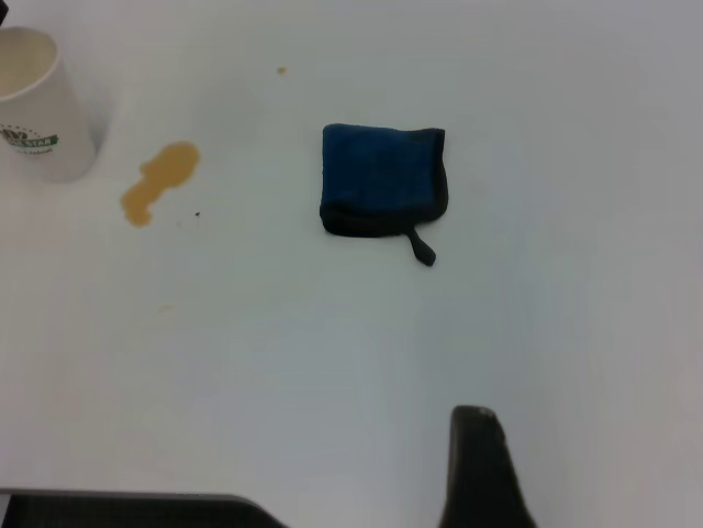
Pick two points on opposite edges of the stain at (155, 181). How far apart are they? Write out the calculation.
Physical span ≈ 9.4 cm
Edge pixels: (125, 215), (190, 143)
Span in the image = √((190 − 125)² + (215 − 143)²) = 97 px
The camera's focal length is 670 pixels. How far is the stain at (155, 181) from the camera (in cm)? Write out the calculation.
Depth = focal length × physical span ÷ span in the image = 670 × 9.4 ÷ 97 = 64.9 cm
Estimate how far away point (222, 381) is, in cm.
50.9
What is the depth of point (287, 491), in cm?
46.2
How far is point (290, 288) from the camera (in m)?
0.55
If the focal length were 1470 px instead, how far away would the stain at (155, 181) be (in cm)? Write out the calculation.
Depth = focal length × physical span ÷ span in the image = 1470 × 9.4 ÷ 97 = 142.5 cm
